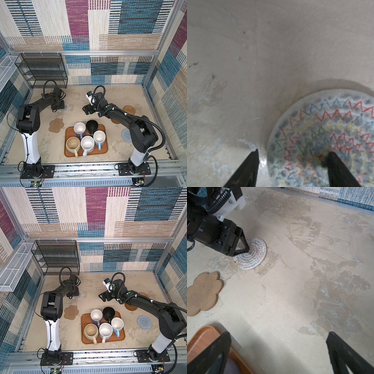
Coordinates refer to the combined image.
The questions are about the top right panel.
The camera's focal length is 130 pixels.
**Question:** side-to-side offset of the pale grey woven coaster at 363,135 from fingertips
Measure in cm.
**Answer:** 5.5 cm right.

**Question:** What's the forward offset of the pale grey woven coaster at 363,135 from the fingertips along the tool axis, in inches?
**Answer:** 0.3 in.

